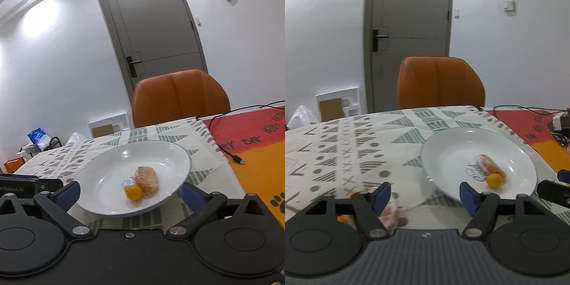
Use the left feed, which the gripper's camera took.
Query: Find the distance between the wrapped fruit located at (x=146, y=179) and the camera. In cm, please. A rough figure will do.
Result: 26 cm
